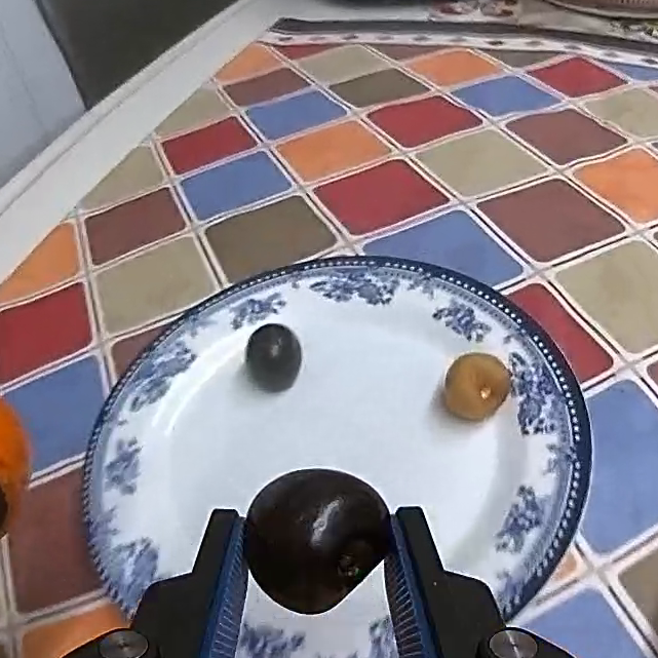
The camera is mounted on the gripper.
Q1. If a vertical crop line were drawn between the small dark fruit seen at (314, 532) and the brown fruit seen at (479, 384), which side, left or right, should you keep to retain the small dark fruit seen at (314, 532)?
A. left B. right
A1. A. left

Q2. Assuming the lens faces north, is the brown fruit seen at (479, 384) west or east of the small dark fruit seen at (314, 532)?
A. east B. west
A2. A. east

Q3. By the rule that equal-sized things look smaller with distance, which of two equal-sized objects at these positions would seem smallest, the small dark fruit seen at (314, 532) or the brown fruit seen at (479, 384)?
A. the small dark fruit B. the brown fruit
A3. B. the brown fruit

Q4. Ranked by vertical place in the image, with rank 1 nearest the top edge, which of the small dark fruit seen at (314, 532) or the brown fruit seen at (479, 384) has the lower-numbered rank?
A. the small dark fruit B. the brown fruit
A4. B. the brown fruit

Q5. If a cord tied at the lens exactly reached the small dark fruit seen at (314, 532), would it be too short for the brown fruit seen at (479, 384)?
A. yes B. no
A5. A. yes

